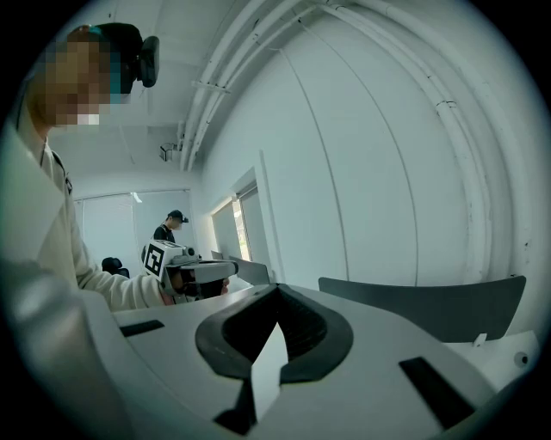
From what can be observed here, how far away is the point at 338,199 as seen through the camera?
572 millimetres

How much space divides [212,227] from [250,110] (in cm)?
234.4

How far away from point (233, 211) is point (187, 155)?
1640mm

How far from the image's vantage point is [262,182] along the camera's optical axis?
37.47 inches

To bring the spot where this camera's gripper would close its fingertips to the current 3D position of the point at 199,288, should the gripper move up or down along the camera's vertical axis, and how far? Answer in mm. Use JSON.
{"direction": "down", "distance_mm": 83}

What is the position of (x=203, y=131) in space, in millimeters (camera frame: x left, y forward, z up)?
(1105, 1543, 1337)

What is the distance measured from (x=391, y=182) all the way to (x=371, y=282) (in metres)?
0.44

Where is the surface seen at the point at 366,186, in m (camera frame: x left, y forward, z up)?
(-0.372, 0.476, 0.151)

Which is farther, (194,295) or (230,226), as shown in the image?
(230,226)

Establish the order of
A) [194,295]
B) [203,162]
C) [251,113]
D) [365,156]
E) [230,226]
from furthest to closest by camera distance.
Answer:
[203,162] → [230,226] → [251,113] → [365,156] → [194,295]

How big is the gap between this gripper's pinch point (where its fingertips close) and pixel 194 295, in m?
0.22

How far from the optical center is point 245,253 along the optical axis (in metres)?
1.71

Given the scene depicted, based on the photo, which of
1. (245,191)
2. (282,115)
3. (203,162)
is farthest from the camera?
(203,162)

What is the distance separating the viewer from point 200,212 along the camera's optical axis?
8.346ft

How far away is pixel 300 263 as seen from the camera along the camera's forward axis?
31.19 inches

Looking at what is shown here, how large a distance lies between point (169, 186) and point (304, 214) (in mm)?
2945

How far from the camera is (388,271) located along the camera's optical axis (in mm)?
431

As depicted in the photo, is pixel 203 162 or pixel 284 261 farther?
pixel 203 162

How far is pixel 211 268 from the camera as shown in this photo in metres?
0.21

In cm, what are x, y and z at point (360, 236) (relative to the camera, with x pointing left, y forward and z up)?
(-36.4, 51.7, -6.7)

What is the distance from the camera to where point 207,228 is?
260.3 centimetres

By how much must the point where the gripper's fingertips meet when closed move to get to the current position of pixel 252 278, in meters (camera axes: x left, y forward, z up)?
(0.217, 0.974, -0.455)

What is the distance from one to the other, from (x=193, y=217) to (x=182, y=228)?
304 mm

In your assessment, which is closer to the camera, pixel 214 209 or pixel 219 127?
pixel 219 127

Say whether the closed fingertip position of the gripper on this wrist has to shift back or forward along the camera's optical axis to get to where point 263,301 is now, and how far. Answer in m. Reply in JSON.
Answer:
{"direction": "back", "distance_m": 0.022}

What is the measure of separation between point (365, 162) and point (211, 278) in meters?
0.66

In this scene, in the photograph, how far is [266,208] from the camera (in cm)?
94.7
